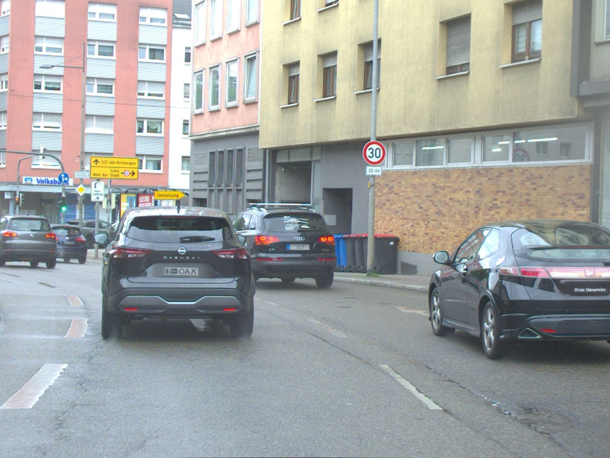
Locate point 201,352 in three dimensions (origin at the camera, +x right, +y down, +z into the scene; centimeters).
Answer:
(-114, 135, 1436)

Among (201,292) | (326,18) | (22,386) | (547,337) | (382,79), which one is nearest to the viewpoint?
(22,386)

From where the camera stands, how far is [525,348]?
512 inches

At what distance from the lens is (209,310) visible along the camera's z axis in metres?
14.7

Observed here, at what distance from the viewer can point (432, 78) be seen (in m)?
33.0

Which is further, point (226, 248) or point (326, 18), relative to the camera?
point (326, 18)

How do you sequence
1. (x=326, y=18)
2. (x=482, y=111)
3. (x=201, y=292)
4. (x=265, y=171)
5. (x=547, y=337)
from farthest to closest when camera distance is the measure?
1. (x=265, y=171)
2. (x=326, y=18)
3. (x=482, y=111)
4. (x=201, y=292)
5. (x=547, y=337)

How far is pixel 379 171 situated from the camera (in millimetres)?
31850

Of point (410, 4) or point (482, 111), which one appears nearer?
point (482, 111)

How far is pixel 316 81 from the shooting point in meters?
41.1

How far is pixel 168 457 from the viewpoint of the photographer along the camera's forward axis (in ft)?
26.7

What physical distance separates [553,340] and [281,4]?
33.0m

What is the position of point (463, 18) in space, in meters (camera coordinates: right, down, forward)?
(3.82, -5.04, 31.64)

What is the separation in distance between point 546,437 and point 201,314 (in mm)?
6277

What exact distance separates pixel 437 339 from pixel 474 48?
16.6m

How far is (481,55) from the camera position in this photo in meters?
30.4

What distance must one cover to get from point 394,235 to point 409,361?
21.6 metres

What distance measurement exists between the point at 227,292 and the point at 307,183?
3128 cm

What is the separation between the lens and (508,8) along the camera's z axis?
29.3 metres

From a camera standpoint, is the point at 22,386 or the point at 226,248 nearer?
the point at 22,386

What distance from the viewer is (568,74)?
26.8 metres

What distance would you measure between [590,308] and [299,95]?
31.0m

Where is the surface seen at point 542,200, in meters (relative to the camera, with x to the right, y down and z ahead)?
(5.19, -0.61, 28.66)
